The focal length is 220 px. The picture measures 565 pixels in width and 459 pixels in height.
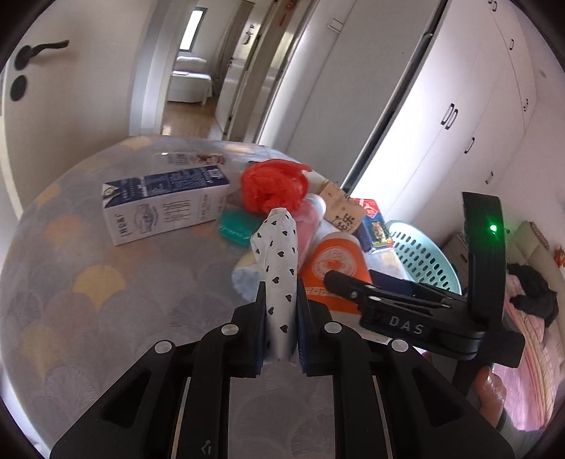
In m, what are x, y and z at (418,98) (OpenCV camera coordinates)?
(0.481, -0.473, 0.542)

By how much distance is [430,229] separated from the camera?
55.49 inches

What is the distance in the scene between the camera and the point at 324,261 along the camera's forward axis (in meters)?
0.20

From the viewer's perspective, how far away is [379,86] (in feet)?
2.00

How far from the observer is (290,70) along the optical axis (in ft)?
2.87

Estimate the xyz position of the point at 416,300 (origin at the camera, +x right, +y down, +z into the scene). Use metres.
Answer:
(0.087, 0.043, 0.116)

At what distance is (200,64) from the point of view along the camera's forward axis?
3.10 m

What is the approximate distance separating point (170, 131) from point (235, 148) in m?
2.30

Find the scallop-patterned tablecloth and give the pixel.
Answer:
[88, 282]

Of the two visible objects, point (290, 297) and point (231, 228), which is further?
point (231, 228)

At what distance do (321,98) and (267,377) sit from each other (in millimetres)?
1141

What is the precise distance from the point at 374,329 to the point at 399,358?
0.07 meters

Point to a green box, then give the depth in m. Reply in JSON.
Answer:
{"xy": [237, 226], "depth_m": 0.226}

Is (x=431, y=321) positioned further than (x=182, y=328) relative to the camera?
No

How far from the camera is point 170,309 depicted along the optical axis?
157 millimetres

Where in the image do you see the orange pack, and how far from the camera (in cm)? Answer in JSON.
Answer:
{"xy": [335, 261], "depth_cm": 19.7}

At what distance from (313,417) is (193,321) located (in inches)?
5.10

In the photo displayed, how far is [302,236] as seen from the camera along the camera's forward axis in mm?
211

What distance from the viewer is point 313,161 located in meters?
1.01

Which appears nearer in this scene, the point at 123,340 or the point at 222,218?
the point at 123,340
